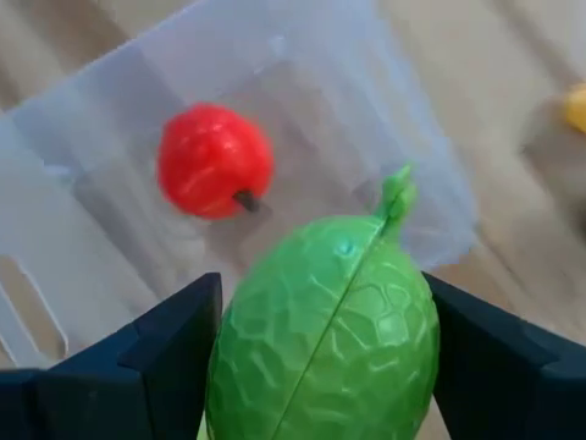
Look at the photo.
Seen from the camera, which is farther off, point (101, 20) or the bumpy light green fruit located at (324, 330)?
Point (101, 20), it's more distant.
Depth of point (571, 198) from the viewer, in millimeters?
Around 245 millimeters.
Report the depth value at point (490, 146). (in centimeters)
Its depth is about 24.2 centimeters.
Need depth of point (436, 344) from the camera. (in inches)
3.2 inches from the camera.
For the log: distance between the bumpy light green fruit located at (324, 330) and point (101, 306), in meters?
Just about 0.208 meters.
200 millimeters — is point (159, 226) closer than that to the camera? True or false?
false
